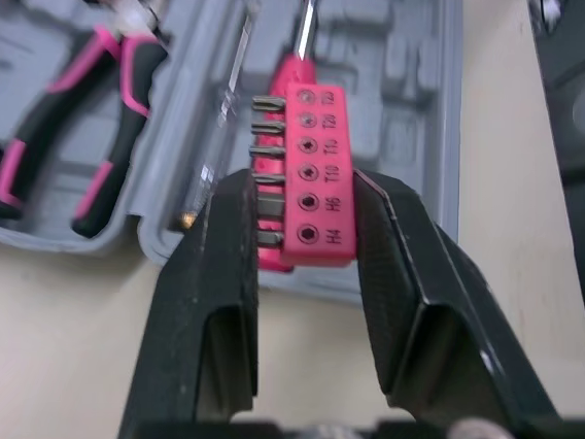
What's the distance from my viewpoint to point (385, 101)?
The depth is 0.193 m.
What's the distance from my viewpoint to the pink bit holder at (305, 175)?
The depth is 0.097 m.
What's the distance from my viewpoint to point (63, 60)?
The depth is 0.203 m.
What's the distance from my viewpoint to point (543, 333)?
The depth is 0.159 m.
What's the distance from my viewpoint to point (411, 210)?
The depth is 0.071 m.
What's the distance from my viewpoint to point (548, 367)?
The depth is 0.154 m.
